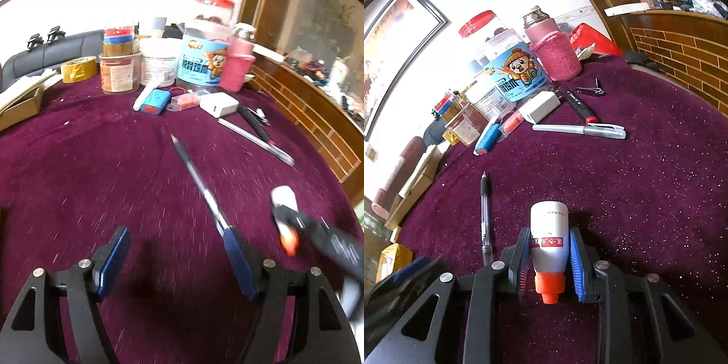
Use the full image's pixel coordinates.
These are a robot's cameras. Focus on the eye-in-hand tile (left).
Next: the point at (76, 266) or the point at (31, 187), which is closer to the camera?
Looks like the point at (76, 266).
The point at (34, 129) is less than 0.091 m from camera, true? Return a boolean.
False
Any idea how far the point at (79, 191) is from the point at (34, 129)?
Roughly 0.184 m in a straight line.
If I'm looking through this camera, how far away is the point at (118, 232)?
Roughly 0.103 m from the viewpoint.
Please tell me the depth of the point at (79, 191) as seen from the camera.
Roughly 0.163 m from the viewpoint.
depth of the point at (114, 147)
I'd say 0.210 m.
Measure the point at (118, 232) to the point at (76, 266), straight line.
I'd say 0.039 m.
